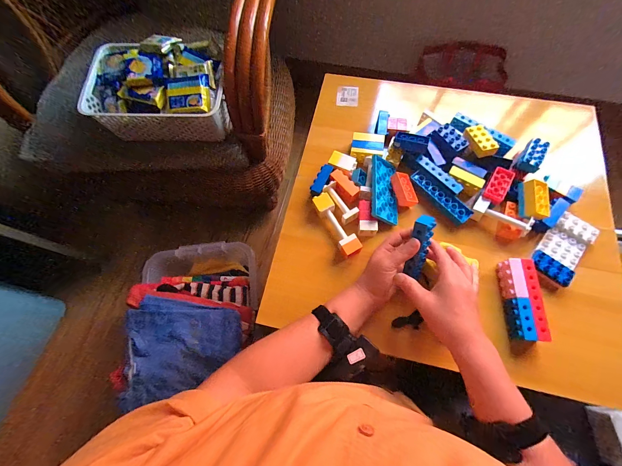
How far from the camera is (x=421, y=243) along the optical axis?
40.1cm

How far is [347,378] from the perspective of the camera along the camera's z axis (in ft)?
1.258

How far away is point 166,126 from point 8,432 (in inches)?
40.74

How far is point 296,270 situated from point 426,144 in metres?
0.351

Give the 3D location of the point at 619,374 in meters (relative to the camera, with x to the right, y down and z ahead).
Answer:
(0.471, 0.216, 0.411)

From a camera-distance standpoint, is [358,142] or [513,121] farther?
[513,121]

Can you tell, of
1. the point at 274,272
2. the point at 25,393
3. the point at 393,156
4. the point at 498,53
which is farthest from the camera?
the point at 498,53

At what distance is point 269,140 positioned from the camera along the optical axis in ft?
2.650

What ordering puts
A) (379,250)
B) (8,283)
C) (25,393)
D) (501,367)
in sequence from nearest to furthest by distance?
(501,367)
(379,250)
(8,283)
(25,393)

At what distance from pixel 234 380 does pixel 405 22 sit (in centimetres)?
134.3

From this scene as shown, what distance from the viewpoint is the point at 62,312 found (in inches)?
34.27

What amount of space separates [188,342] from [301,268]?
0.332m

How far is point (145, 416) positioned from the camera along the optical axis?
25.6 centimetres

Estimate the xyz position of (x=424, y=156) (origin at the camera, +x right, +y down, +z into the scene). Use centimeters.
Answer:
(22.5, -15.2, 53.4)

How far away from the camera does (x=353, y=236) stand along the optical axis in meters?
0.472

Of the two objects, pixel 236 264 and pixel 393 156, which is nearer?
pixel 393 156

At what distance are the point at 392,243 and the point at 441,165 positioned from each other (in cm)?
20.2

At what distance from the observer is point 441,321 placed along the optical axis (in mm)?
355

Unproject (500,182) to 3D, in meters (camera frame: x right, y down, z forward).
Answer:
(0.344, -0.092, 0.487)

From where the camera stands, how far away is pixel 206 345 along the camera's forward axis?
61.2 cm

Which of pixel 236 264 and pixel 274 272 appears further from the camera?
pixel 236 264

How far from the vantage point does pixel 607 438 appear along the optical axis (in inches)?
20.60

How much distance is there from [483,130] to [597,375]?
44.2cm
